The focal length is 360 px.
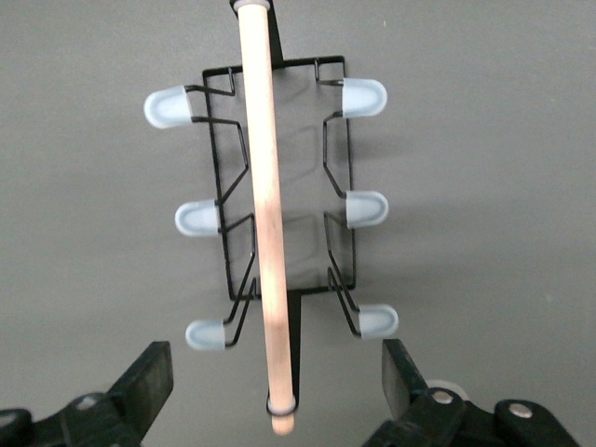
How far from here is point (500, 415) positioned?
9.6cm

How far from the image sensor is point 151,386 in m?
0.13

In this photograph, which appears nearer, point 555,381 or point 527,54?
point 527,54

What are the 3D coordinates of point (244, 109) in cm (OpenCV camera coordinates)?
(-5.3, -11.1, 33.8)

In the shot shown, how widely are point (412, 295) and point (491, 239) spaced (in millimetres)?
99

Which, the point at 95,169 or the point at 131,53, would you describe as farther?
the point at 95,169

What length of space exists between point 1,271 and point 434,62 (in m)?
0.48

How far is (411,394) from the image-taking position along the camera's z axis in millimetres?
114

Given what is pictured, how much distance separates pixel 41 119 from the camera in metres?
0.34

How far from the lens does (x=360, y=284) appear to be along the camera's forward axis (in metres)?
0.38

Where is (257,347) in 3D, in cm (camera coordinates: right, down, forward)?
(-4.7, 13.1, 39.3)

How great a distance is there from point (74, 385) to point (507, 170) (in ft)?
1.69

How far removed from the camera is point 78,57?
325 mm

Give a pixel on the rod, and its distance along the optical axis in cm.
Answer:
(263, 214), 18.5 cm

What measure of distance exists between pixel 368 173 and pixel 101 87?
26.4 centimetres

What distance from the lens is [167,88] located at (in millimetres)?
333

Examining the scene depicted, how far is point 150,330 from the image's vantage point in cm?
38.6

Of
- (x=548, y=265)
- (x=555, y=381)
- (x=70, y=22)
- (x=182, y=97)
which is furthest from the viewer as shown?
(x=555, y=381)
